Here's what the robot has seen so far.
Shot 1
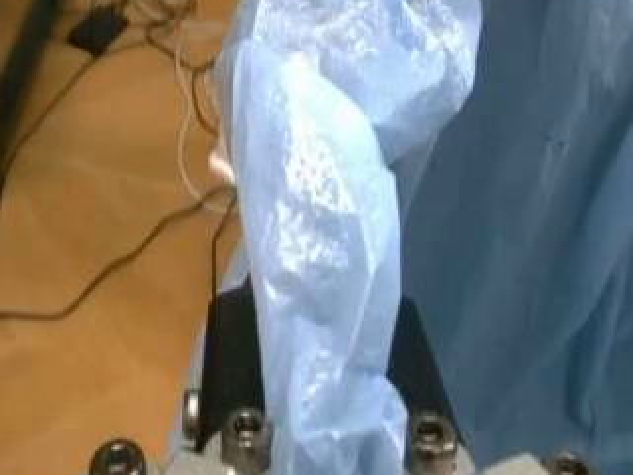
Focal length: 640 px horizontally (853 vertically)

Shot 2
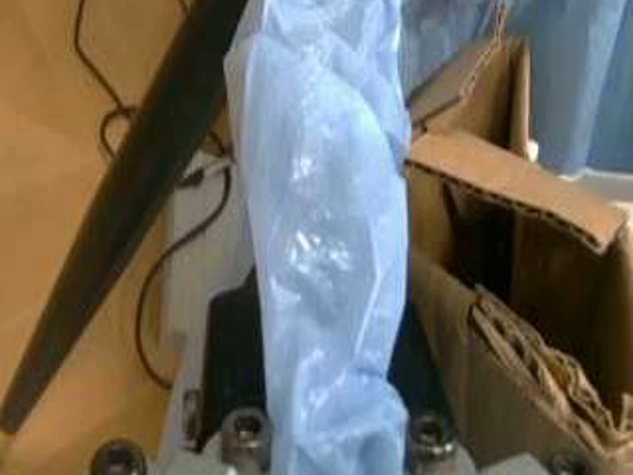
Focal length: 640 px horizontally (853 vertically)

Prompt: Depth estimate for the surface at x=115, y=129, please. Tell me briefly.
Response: I'd estimate 99 cm.

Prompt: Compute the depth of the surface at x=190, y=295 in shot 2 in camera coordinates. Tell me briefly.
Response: Close to 90 cm.

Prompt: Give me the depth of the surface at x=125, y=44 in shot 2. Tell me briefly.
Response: 108 cm from the camera.

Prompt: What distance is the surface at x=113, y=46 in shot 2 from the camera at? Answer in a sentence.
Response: The camera is 106 cm from the surface at x=113, y=46 in shot 2.

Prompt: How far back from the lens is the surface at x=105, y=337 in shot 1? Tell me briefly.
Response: Depth: 108 cm.

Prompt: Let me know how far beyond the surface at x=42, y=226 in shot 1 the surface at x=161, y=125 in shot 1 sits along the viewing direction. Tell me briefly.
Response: I'd say 28 cm.

